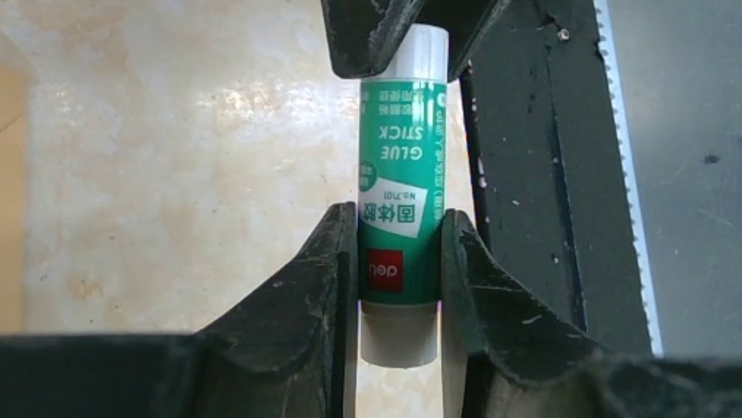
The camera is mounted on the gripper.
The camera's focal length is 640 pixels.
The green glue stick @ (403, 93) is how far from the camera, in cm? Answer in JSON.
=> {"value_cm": 13.3}
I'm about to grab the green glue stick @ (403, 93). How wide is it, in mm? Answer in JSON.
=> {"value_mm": 18}
